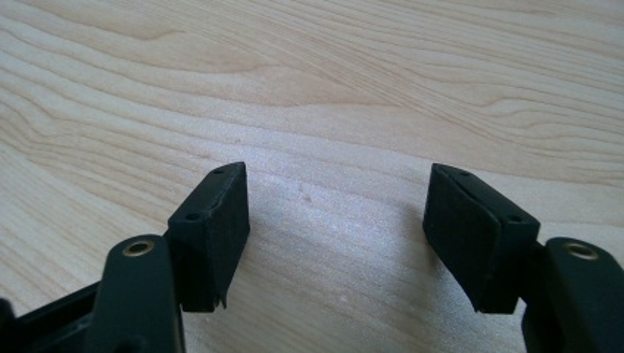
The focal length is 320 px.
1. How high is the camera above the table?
The camera is at 10.3 cm.
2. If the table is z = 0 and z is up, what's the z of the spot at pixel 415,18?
Its height is 0.0 cm.
